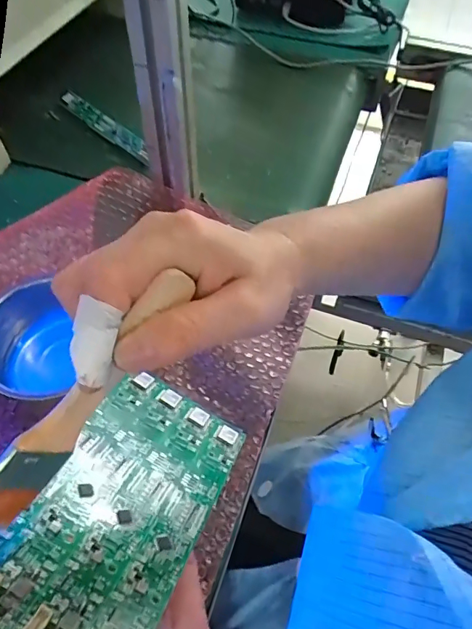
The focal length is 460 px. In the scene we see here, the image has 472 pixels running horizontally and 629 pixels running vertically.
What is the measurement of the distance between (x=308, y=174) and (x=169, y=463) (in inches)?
27.72

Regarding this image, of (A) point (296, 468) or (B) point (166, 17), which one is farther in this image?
(A) point (296, 468)

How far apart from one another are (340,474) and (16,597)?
293 mm

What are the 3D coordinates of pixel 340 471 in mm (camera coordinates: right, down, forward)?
(96, 145, 423)

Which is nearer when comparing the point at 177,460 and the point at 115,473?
the point at 115,473

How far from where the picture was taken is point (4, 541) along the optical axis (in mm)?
212

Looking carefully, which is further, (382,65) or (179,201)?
(382,65)

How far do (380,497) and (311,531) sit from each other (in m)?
0.044

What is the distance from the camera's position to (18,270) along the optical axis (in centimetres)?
48.4

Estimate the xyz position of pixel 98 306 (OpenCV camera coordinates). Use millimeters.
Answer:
(-50, -3, 166)

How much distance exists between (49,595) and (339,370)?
1120mm

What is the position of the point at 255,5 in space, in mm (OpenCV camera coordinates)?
(36, -551, 817)

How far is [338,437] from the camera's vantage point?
0.525 meters

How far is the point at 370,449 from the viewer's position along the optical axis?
0.424 meters

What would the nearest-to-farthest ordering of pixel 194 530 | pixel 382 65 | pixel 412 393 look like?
pixel 194 530
pixel 382 65
pixel 412 393

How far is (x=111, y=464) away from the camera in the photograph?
28.0 centimetres

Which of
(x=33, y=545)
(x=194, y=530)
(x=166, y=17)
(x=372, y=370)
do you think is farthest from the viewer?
(x=372, y=370)

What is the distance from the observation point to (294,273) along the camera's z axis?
0.760 ft

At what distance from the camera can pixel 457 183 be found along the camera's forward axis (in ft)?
0.957

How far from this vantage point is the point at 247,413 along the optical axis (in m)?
0.420

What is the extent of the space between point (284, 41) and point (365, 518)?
0.818 m

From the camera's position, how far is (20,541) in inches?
8.50

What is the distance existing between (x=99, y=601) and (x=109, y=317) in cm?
13.8
